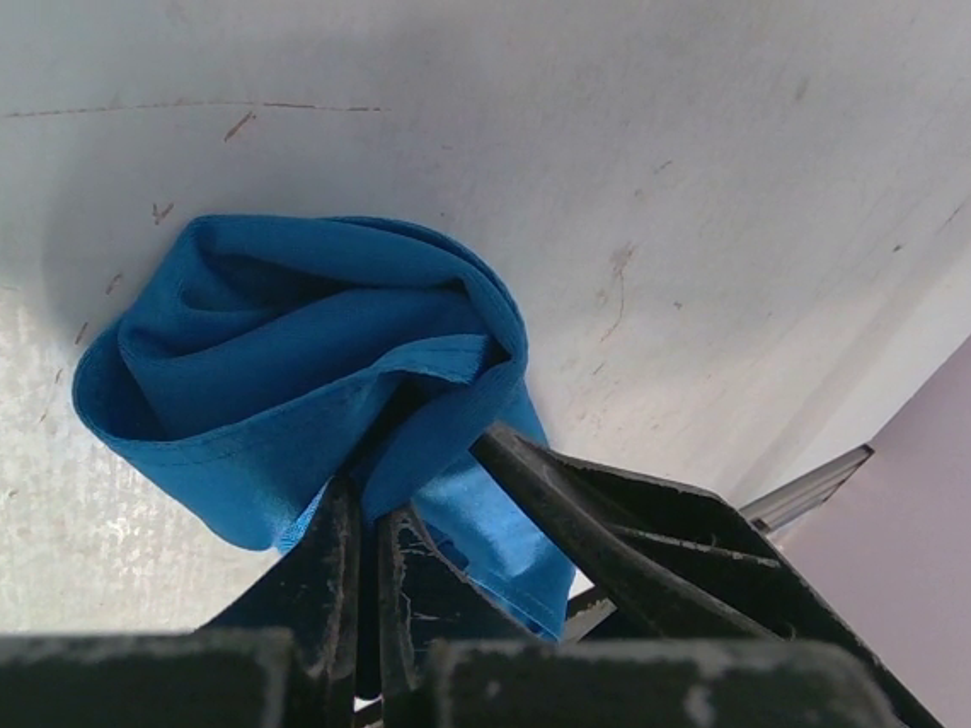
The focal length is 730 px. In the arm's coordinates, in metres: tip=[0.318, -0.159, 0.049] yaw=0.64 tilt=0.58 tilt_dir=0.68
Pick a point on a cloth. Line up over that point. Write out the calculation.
Cloth: pixel (307, 358)
Spot straight below the gripper: (282, 380)
Gap right in the image ~ -0.006 m (as if seen from straight overhead; perspective puts the point's pixel right of the landing spot)
Gap up in the image ~ 0.036 m
Image right, in the arm's axes = (cos(yaw), sin(yaw)) = (cos(0.64), sin(0.64)) = (0.802, 0.597)
Image up, in the arm's axes = (-sin(yaw), cos(yaw)) = (-0.597, 0.802)
Move = gap right * image right + gap up * image up = -0.006 * (0.802, 0.597) + 0.036 * (-0.597, 0.802) = (-0.026, 0.025) m
Target = tip + move = (0.318, -0.159) + (-0.026, 0.025) = (0.292, -0.134) m
Length of the move = sqrt((-0.026)**2 + 0.025**2) = 0.036 m
Lined up before moving (within 0.02 m)? 0.036 >= 0.02, so no
